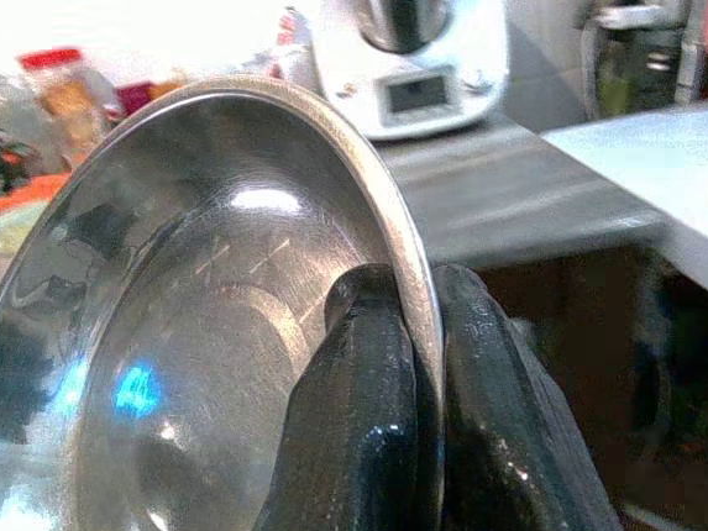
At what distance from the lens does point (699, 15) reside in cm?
59.9

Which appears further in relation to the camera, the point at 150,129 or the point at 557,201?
the point at 557,201

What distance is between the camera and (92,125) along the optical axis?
92.3cm

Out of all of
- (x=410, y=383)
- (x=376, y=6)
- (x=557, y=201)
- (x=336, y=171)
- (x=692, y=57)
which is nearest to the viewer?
(x=410, y=383)

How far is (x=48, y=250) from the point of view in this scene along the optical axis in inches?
6.18

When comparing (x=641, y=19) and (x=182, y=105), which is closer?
(x=182, y=105)

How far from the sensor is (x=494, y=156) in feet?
1.95

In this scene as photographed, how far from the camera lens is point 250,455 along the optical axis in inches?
5.14

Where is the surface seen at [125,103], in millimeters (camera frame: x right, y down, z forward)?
(-411, -293, 915)

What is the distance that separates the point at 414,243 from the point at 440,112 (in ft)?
2.20

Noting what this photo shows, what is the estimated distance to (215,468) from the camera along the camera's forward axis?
0.451 ft

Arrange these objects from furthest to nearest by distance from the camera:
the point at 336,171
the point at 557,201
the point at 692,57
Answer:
the point at 692,57, the point at 557,201, the point at 336,171

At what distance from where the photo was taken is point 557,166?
0.53m

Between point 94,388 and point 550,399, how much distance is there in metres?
0.15

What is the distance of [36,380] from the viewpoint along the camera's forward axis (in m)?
0.16

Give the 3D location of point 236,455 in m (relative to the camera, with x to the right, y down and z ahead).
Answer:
(-0.031, 0.050, 0.134)

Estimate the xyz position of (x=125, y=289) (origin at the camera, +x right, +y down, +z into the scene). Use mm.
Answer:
(-76, 8, 170)

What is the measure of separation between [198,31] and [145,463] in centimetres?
96.6

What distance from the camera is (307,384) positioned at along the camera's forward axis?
6.8cm

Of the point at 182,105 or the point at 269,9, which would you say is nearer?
the point at 182,105

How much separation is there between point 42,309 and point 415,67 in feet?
2.20

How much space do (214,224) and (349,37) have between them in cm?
68.8

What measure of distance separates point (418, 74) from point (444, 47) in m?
0.06
